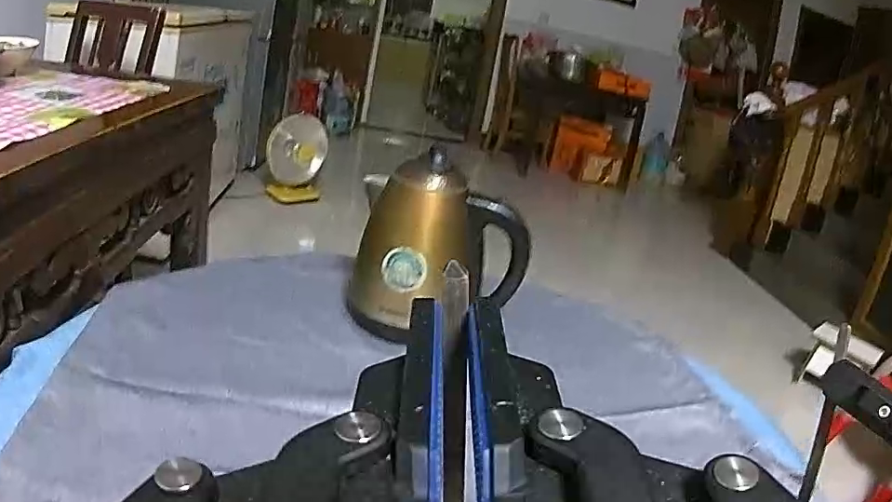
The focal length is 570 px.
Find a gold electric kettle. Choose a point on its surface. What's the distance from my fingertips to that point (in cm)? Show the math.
Where the fingertips would meet: at (443, 317), depth ~ 13.1 cm
Gold electric kettle: at (427, 223), depth ~ 65.7 cm
Forward = object depth - fingertip depth = 65.7 - 13.1 = 52.6 cm
Right of the fingertips ~ -1.9 cm
Down from the fingertips ~ 2.9 cm
Total distance = sqrt(forward**2 + right**2 + down**2) = sqrt(52.6**2 + (-1.9)**2 + 2.9**2) = 52.7 cm
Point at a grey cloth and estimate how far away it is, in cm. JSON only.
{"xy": [215, 362], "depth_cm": 54.7}
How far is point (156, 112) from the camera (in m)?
0.759
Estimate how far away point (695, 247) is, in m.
3.216
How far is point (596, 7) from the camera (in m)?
4.663
